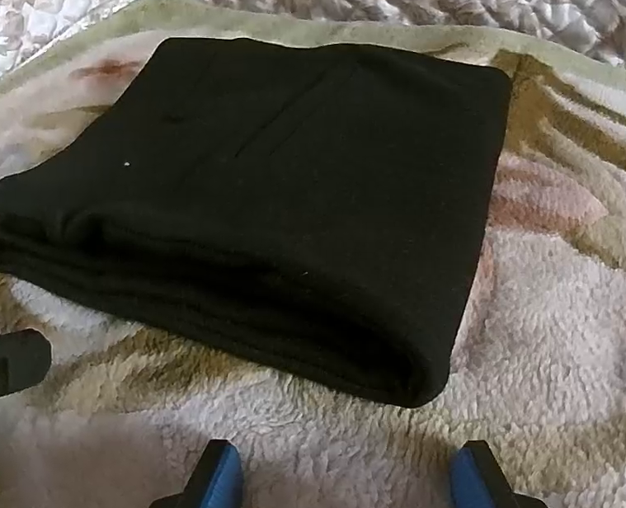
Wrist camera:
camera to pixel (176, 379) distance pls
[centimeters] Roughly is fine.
14 cm

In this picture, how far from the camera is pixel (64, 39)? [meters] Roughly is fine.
0.42 m

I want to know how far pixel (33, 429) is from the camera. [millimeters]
129 mm

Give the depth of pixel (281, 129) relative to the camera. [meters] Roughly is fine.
0.19 m

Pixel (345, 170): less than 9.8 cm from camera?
No

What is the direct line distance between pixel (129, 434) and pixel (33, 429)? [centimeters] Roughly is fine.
3 cm

